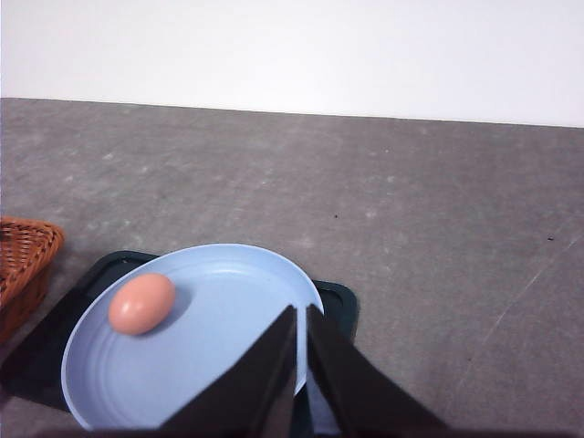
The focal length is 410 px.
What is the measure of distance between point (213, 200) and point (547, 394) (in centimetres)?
39.7

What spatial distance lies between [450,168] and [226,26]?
0.423 meters

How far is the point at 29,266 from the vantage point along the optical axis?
349 mm

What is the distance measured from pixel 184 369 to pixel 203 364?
0.046 feet

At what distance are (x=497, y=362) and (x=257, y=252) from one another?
22.3 cm

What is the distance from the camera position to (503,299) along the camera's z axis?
37.3 centimetres

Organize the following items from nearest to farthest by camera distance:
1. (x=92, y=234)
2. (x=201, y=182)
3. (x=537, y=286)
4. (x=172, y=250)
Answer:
(x=537, y=286), (x=172, y=250), (x=92, y=234), (x=201, y=182)

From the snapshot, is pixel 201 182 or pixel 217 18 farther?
pixel 217 18

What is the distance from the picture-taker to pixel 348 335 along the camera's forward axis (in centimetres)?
34.2

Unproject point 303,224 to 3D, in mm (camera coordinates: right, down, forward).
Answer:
(4, 7, 477)

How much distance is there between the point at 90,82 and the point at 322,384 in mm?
883

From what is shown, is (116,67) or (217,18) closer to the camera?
(217,18)

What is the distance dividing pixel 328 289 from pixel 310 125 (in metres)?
0.380

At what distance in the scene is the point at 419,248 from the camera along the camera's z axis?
434 millimetres

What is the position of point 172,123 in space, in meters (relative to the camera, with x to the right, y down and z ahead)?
(-0.224, -0.166, 0.726)

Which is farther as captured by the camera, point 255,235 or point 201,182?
point 201,182

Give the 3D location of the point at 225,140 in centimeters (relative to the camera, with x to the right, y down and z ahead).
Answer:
(-11.9, -12.6, 66.5)

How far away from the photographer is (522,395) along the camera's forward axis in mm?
301

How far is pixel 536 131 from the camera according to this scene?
63.3 centimetres

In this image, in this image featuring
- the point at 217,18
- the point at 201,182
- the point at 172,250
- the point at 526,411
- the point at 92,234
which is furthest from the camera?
the point at 217,18

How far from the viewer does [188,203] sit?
52.2 centimetres

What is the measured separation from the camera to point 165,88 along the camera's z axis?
77.3cm

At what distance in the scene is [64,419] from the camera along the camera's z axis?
0.304m
